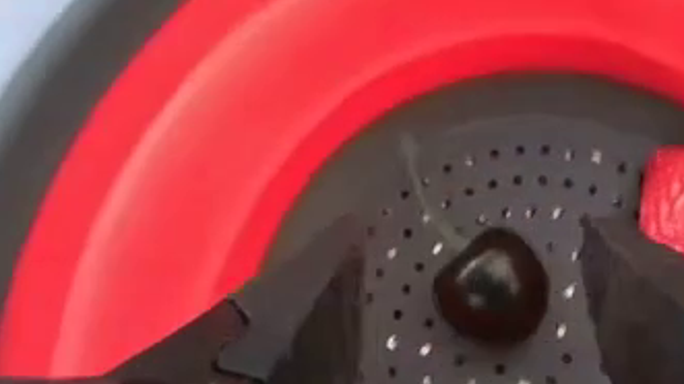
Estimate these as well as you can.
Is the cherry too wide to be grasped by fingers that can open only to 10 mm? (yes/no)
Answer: Yes
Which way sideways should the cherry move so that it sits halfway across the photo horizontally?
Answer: Left
